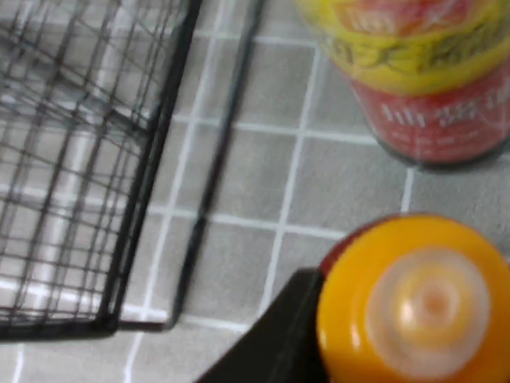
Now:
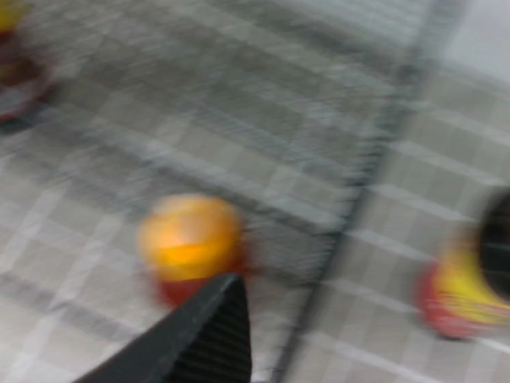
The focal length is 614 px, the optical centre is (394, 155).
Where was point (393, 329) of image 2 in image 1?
[338, 188]
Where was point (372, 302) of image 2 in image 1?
[296, 154]
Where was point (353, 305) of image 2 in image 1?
[266, 166]
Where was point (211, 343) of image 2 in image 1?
on the gripper
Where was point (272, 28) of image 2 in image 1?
out of view
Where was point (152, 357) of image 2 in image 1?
on the gripper
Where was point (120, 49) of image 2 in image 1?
out of view
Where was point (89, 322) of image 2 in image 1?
out of view
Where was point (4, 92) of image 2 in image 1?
out of view
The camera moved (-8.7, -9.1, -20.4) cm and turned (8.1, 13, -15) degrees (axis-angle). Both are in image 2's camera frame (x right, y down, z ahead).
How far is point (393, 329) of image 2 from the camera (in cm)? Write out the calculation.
Same point in image 1: (338, 188)
Lens distortion: small
Corrected for the turn = (338, 188) rotated by (-8.1, -13, 15) degrees = (172, 244)
Parallax in x = 172 - 393 = -221 px
Pixels from centre = 172 - 394 = -222 px
Depth = (focal length × move right - pixels from centre × move ahead) / parallax = (614 × (-8.7) - (-222) × (-20.4)) / (-221) = (-5341.8 - 4528.8) / (-221) = -9870.6 / (-221) = 44.7 cm
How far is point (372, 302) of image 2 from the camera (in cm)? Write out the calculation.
Same point in image 1: (296, 154)
Lens distortion: small
Corrected for the turn = (296, 154) rotated by (-8.1, -13, 15) degrees = (137, 197)
Parallax in x = 137 - 372 = -235 px
Pixels from centre = 137 - 394 = -257 px
Depth = (focal length × move right - pixels from centre × move ahead) / parallax = (614 × (-8.7) - (-257) × (-20.4)) / (-235) = (-5341.8 - 5242.8) / (-235) = -10584.6 / (-235) = 45.0 cm
